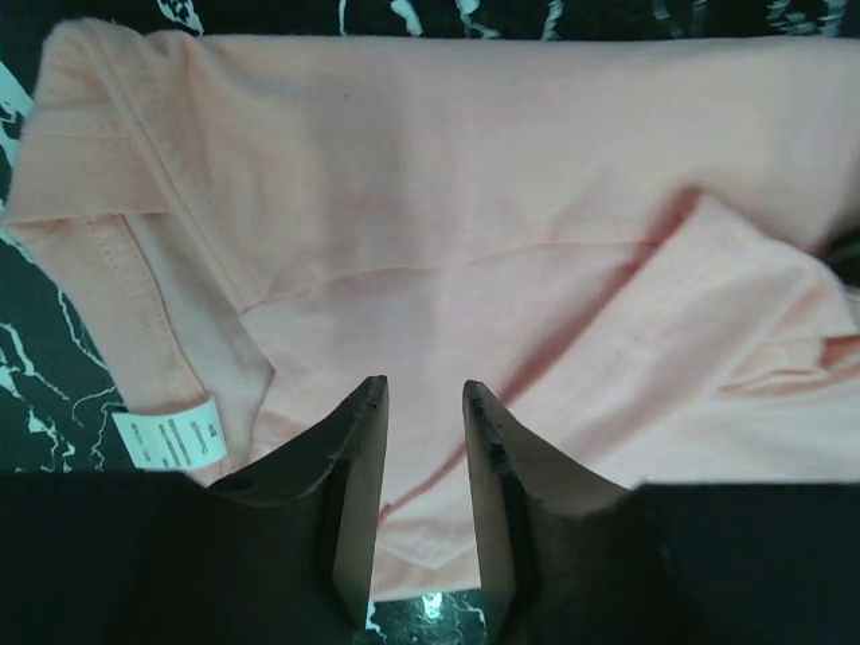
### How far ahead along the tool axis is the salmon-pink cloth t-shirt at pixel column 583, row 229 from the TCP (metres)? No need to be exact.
0.06 metres.

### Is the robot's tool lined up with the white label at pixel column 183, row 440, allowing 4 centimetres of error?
No.

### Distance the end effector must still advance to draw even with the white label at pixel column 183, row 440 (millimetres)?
7 millimetres.

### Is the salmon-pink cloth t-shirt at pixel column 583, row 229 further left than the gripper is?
No.

